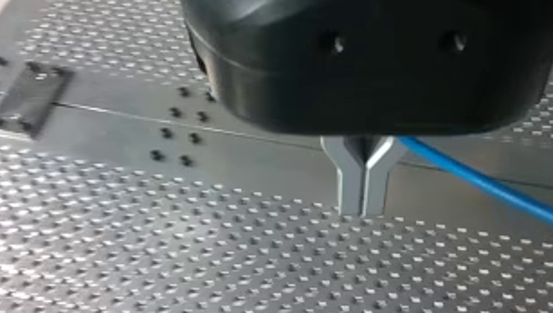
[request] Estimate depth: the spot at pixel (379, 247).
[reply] 0.499 meters.
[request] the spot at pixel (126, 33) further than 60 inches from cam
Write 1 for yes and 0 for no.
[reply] 0
